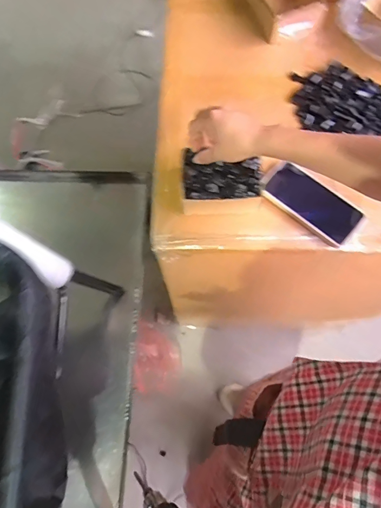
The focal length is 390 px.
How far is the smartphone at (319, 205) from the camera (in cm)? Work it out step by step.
Edges: (267, 174), (354, 235)
Real size parallel to the image plane ~ 17.1 cm
Size in pixels = sqrt((354 - 267)**2 + (235 - 174)**2) = 106 px
Distance from the camera = focal length * real size / size in pixels = 390 * 17.1 / 106 = 62.9 cm
